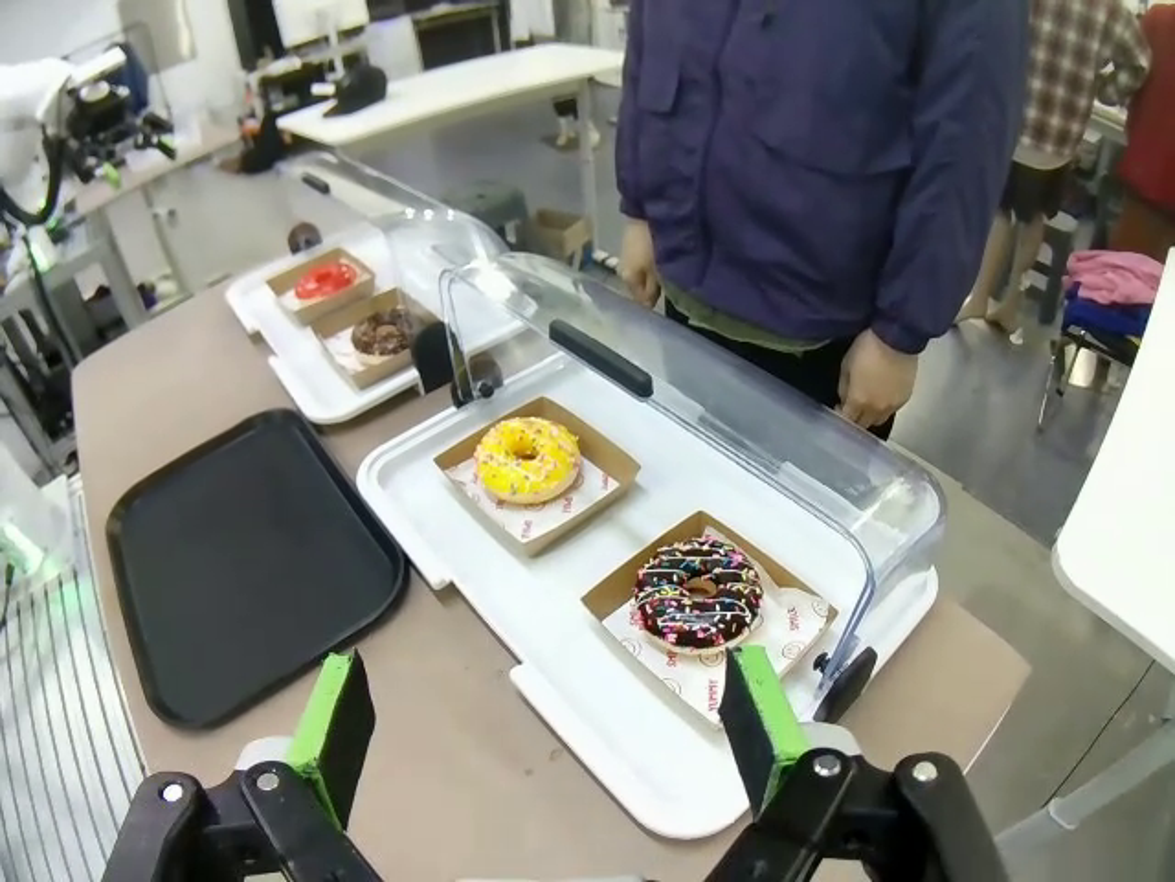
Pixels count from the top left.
the yellow donut located at (527,458) breadth = 9.1cm
width (the chocolate donut located at (700,592)) = 9.1cm
the red-glazed donut located at (336,276) vs the black tray nearer = the black tray
distant one of the chocolate donut located at (700,592), the small square carton located at (307,311) = the small square carton
